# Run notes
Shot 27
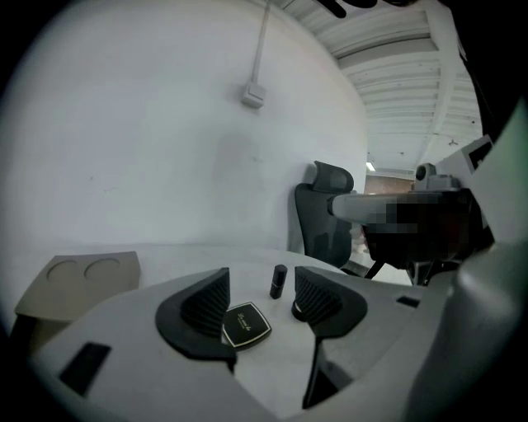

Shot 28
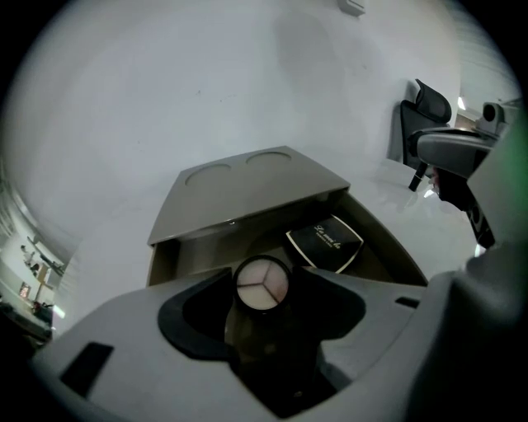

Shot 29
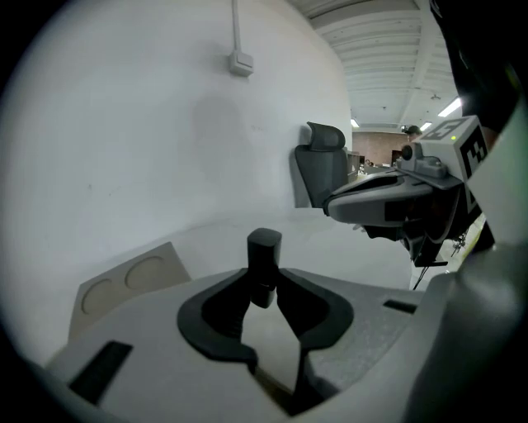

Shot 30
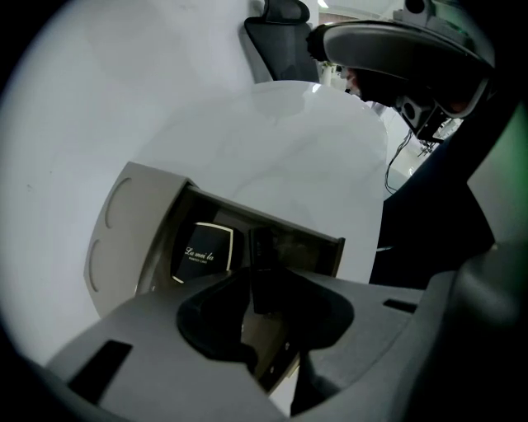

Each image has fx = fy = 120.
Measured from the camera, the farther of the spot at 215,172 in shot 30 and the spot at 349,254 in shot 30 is the spot at 215,172 in shot 30.
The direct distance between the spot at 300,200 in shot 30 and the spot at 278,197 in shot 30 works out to 1.0 in.
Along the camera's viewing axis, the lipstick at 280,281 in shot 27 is 8.2 in out.
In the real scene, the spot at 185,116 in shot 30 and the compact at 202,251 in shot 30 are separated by 14.6 in, point to point.
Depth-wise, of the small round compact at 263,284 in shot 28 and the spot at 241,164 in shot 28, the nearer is the small round compact at 263,284 in shot 28.
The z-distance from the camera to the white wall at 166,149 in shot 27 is 11.5 in.
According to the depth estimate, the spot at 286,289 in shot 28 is 3.1 in from the camera.
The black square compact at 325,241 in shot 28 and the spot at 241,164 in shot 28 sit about 6.7 in from each other.
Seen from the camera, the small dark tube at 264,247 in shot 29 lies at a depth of 3.5 in.
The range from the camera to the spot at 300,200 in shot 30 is 5.7 in.
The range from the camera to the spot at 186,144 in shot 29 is 12.0 in.
